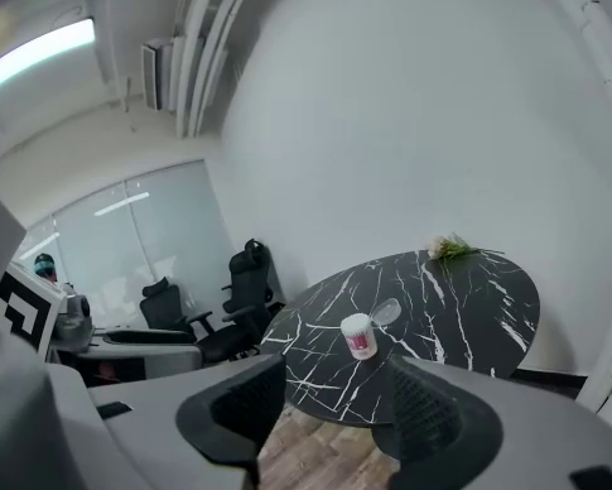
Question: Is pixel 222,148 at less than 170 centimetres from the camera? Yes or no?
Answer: No

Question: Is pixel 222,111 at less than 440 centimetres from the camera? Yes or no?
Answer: Yes

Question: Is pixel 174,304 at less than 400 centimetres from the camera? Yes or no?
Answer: Yes

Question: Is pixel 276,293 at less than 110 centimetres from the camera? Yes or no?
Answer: No

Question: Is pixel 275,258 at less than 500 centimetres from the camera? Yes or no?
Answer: Yes

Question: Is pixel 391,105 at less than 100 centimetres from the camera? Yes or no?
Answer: Yes

